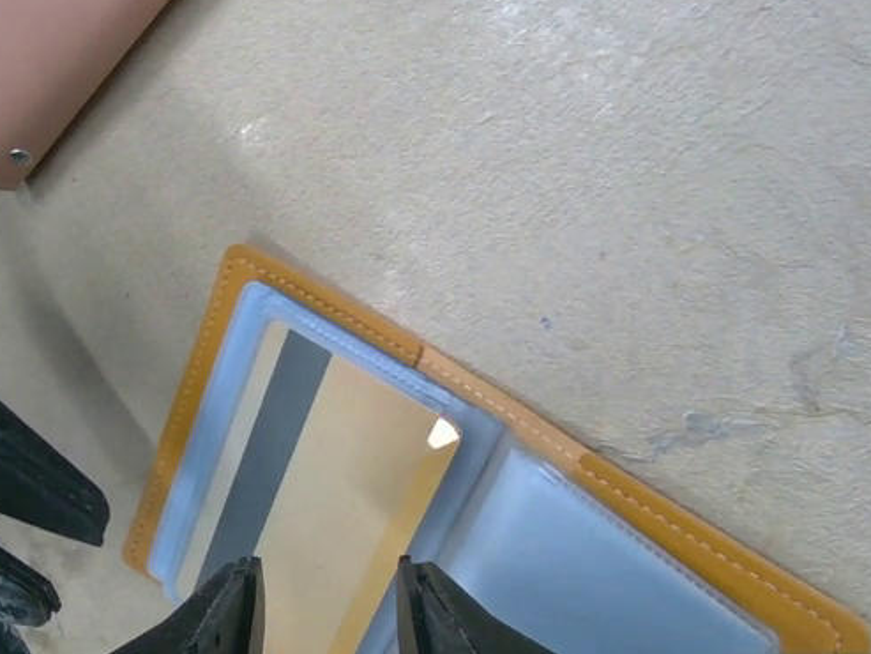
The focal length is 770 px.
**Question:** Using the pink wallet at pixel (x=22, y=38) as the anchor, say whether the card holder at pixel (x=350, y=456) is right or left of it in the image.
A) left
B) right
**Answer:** B

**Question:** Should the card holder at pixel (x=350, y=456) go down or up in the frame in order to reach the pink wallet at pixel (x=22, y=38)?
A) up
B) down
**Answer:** A

